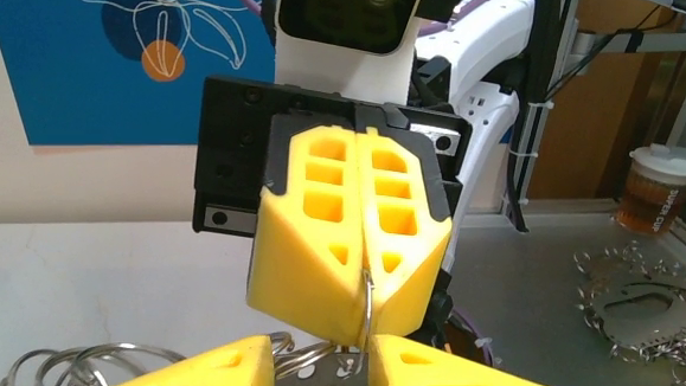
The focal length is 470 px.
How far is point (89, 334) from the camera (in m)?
0.559
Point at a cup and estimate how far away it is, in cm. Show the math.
Position in the image: (651, 187)
Endpoints: (646, 234), (666, 147)
Apparent span = sqrt((666 - 646)^2 + (234 - 147)^2) = 89 px
True span: about 14.1 cm
Depth = focal length * true span / apparent span = 470 * 14.1 / 89 = 74.5 cm
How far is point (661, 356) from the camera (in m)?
0.522
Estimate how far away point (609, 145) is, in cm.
99.0
